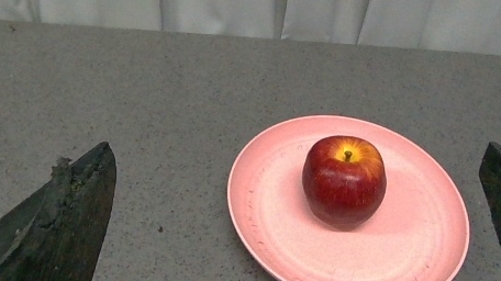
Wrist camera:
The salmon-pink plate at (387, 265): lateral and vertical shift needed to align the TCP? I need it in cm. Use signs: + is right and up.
10.9, -27.1
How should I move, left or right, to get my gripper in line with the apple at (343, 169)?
right
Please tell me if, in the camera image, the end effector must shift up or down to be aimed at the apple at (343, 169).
down
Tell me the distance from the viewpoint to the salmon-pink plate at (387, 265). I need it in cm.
38.6
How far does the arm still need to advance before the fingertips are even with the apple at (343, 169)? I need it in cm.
21.3
